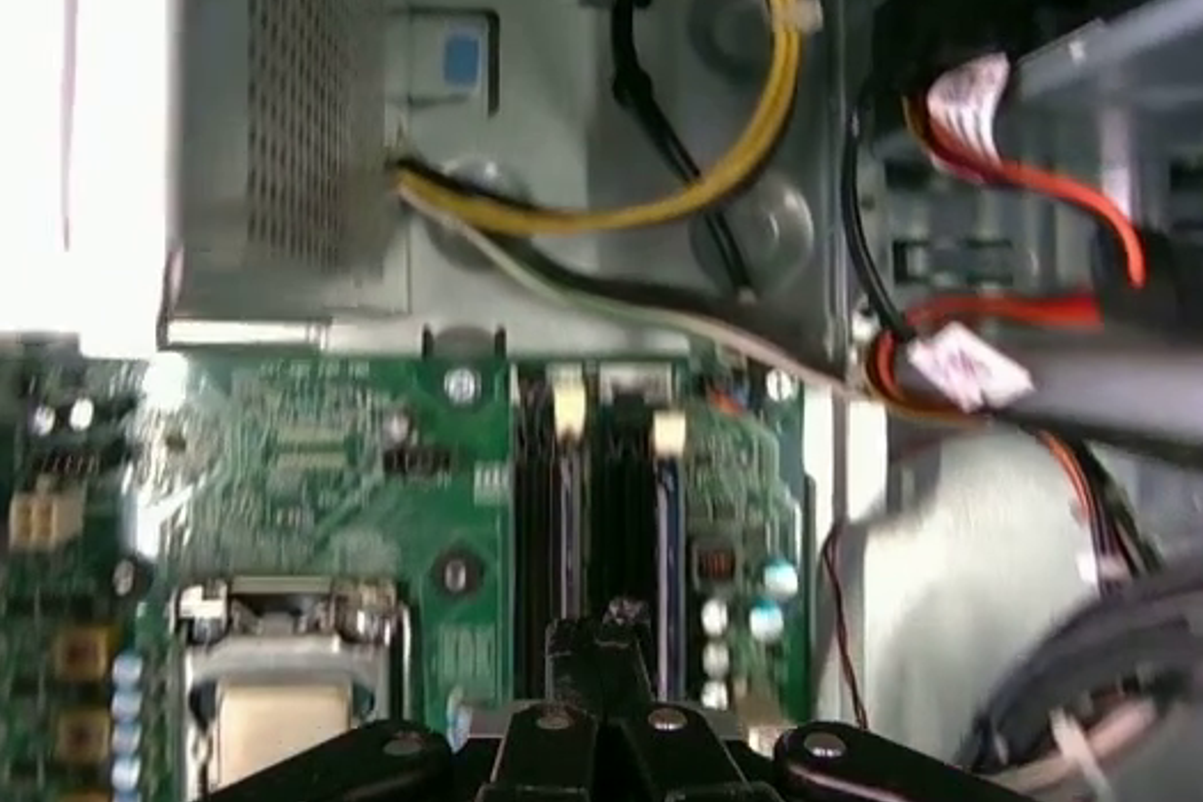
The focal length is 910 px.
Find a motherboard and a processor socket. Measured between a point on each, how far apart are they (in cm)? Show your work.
Motherboard: at (111, 585), depth ~ 20.4 cm
Processor socket: at (294, 661), depth ~ 20.1 cm
Gap across the image ~ 4.5 cm
Depth gap = 20.4 - 20.1 = 0.3 cm
Straight-line distance = sqrt(gap across the image**2 + depth gap**2) = sqrt(4.5**2 + 0.3**2) = 4.5 cm
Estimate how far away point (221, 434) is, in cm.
20.6
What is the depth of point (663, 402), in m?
0.204
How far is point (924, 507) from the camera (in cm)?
22.5
